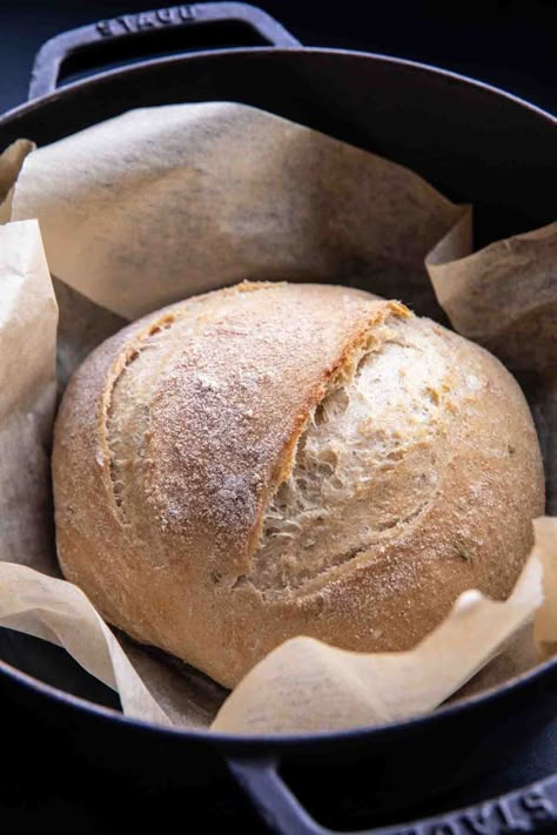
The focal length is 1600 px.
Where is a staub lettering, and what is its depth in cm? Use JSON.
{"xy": [146, 20], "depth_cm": 78.1}
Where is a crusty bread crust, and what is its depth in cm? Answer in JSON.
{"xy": [233, 452], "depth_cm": 68.5}
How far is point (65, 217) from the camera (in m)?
0.779
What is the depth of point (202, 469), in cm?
68.8
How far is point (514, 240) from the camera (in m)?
0.773
